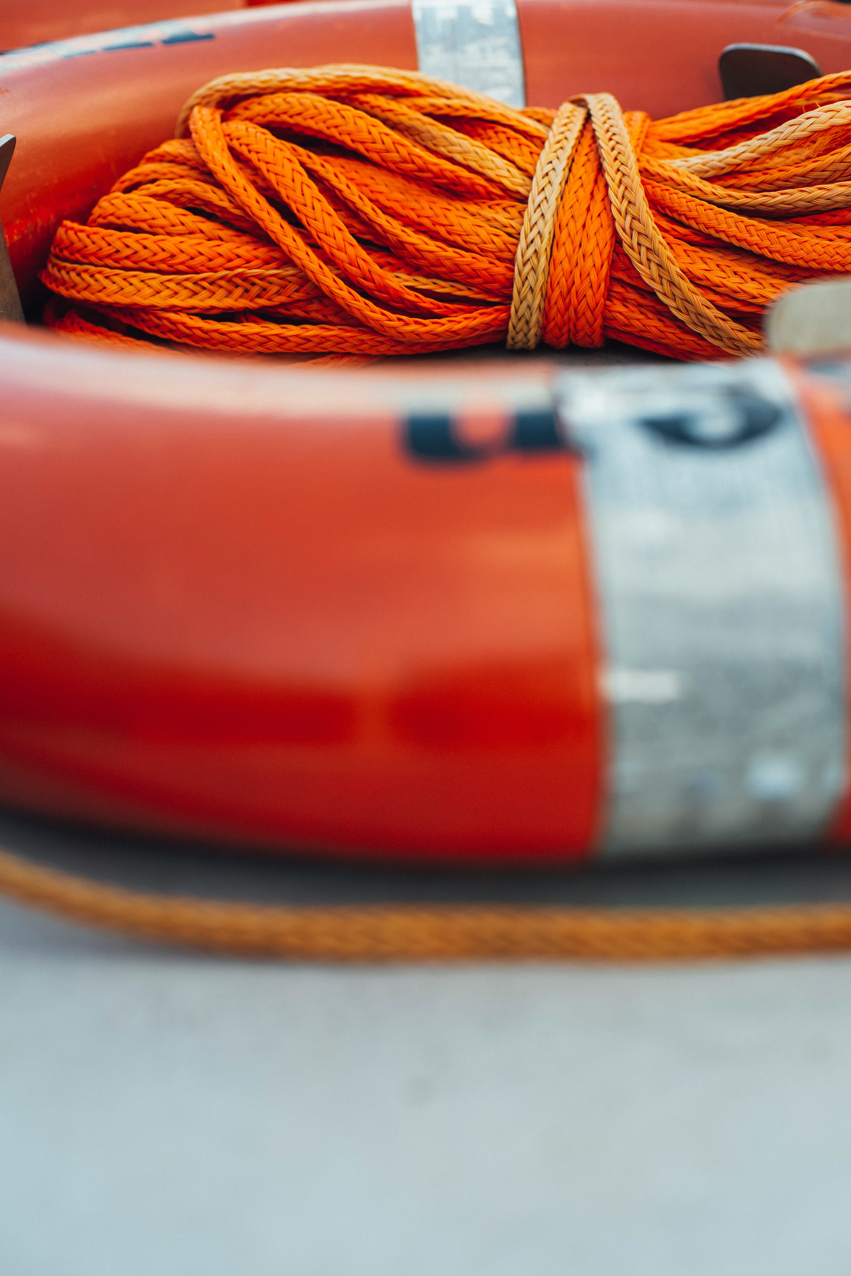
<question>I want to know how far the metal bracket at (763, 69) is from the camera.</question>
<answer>About 56.1 cm.</answer>
